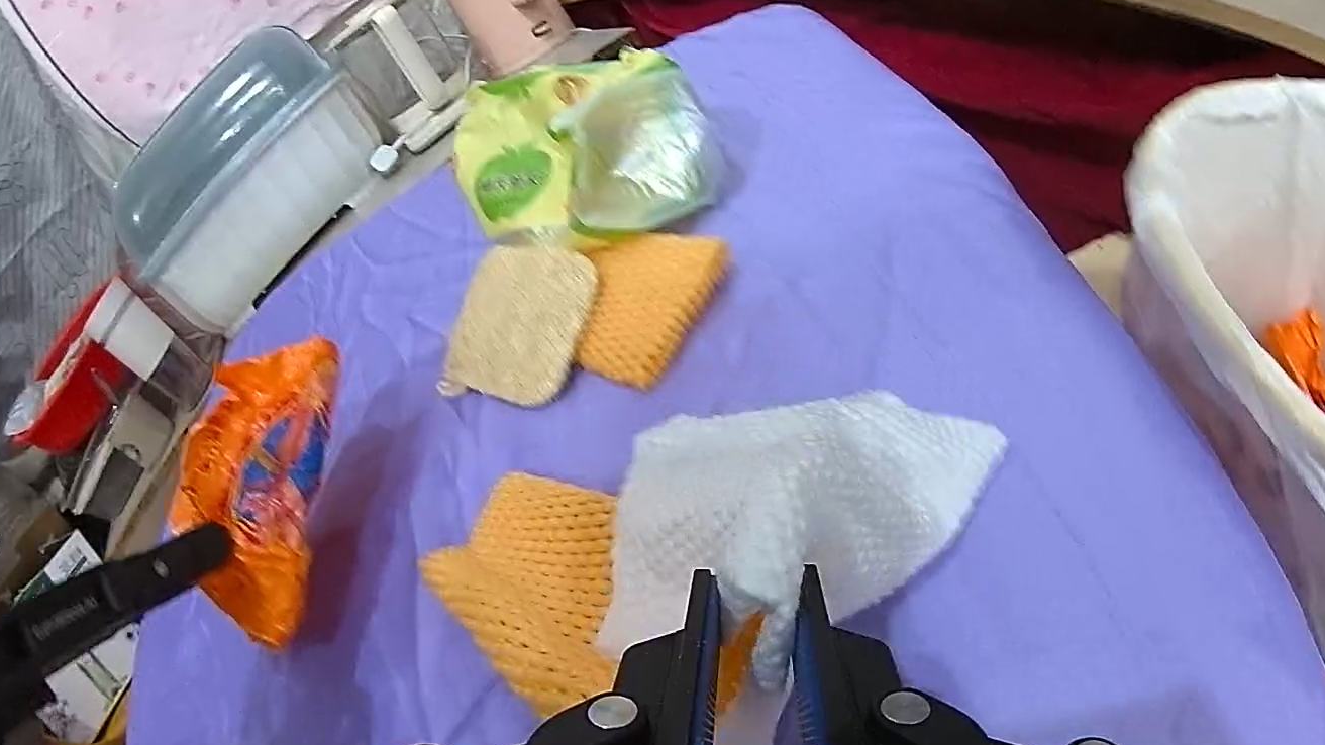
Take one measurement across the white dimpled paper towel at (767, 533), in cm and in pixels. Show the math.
Real size ≈ 7.2 cm
Edge pixels: (648, 432), (858, 610)
Apparent size = sqrt((858 - 648)^2 + (610 - 432)^2) = 275 px
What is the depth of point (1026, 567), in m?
0.154
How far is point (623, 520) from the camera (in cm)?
15.3
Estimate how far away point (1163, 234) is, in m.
0.161
